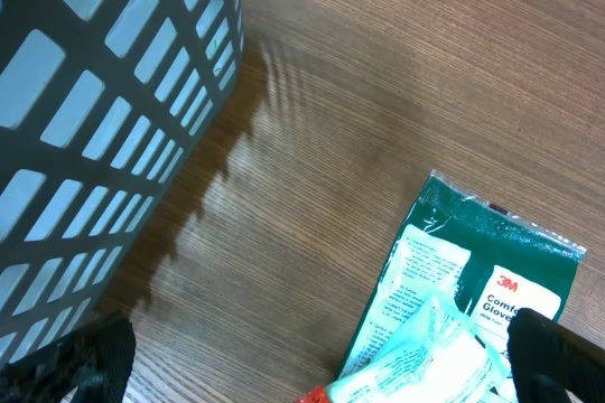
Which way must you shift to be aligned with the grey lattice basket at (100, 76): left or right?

Left

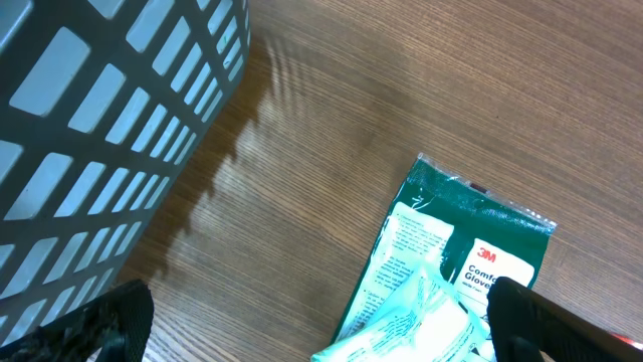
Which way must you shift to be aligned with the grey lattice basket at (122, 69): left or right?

Left

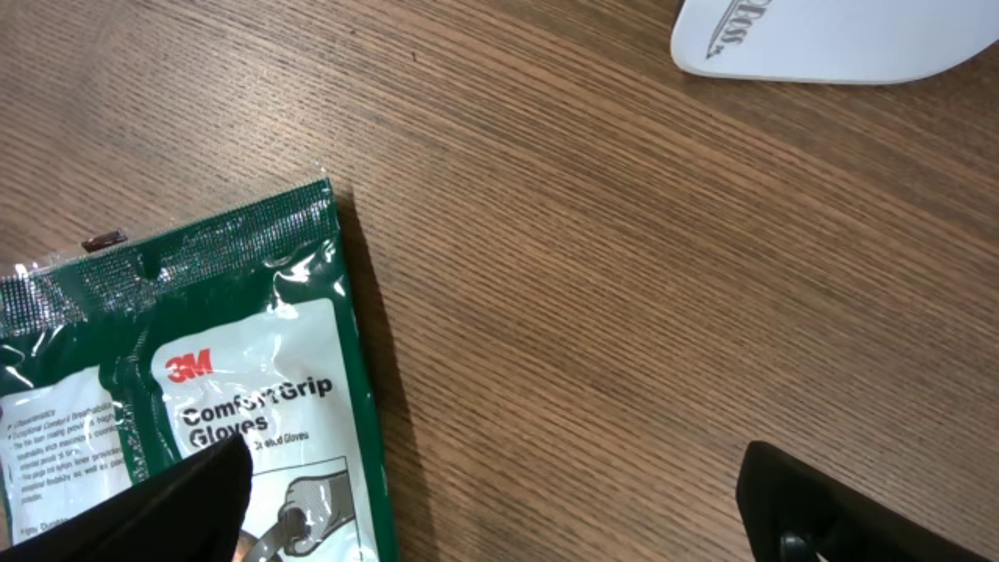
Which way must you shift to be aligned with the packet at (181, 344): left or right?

Left

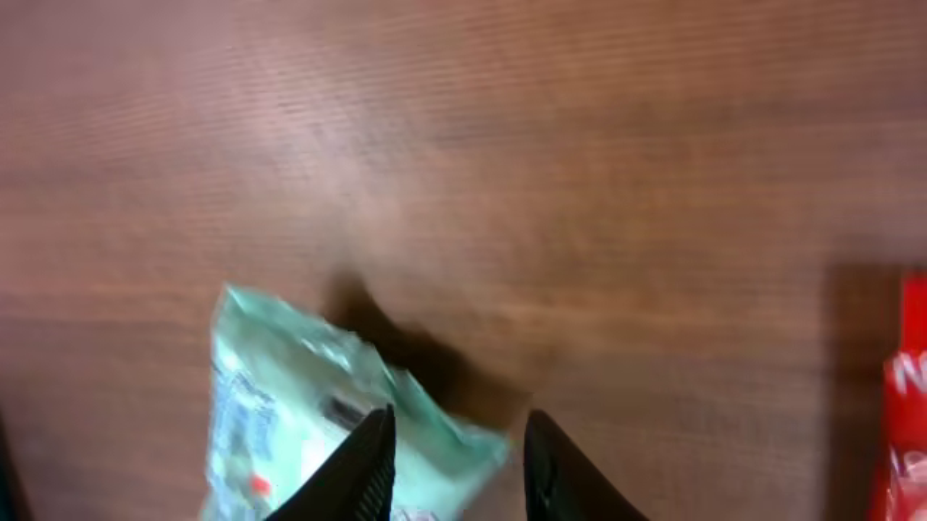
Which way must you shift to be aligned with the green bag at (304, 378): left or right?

Left

